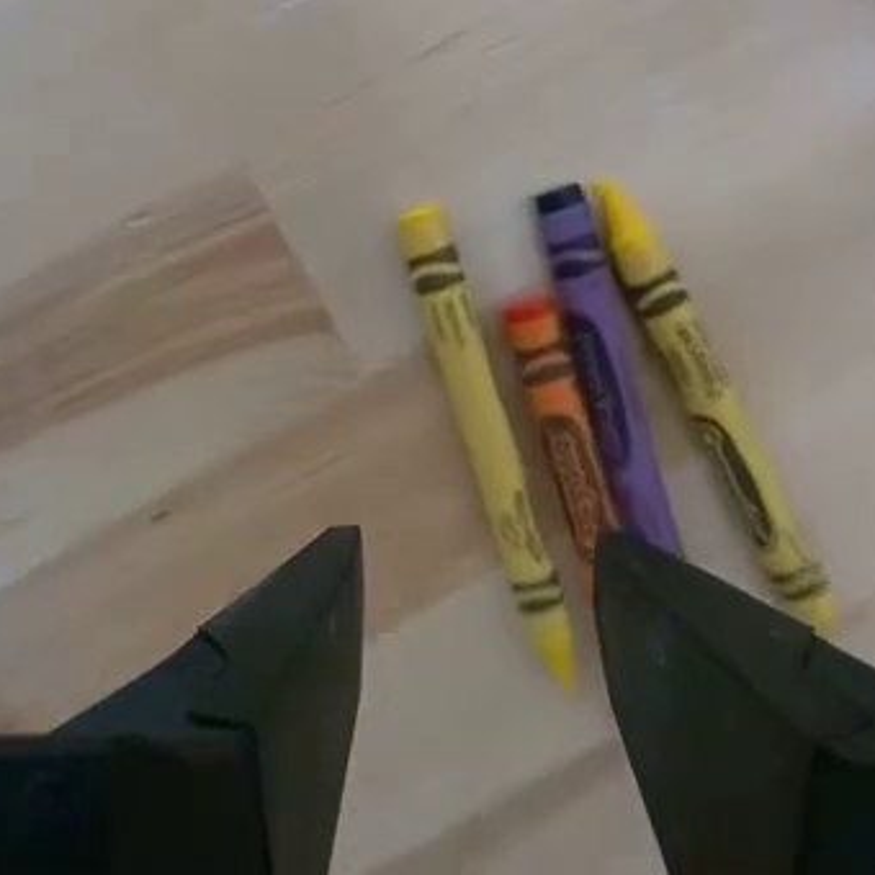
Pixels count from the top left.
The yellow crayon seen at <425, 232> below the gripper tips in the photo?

No.

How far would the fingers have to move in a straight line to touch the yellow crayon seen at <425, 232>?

Close to 58 mm.

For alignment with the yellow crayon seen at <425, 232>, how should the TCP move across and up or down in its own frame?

You'd move 7 mm left and 37 mm up.

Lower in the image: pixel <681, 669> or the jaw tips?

In the image, pixel <681, 669> appears lower than the jaw tips.

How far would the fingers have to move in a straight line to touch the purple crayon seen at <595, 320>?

Close to 53 mm.

